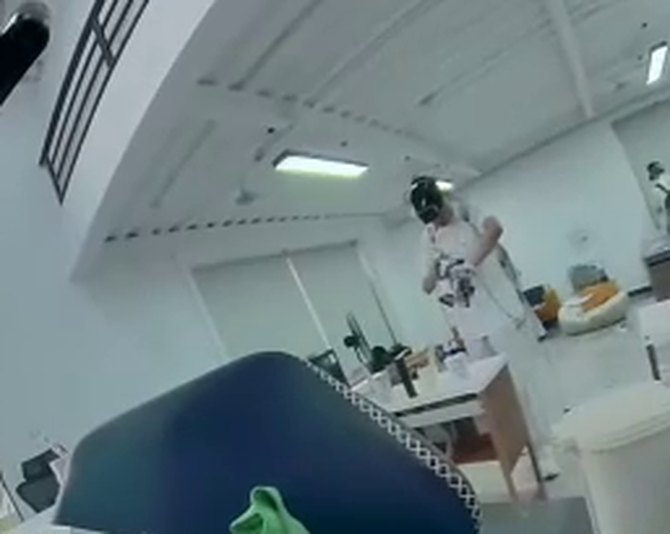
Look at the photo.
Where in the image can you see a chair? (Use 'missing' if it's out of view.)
(259, 449)
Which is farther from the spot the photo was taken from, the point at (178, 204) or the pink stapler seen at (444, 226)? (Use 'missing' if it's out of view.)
missing
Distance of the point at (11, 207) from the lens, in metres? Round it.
3.1 m.
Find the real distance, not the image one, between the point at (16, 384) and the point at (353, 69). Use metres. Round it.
3.5 m.
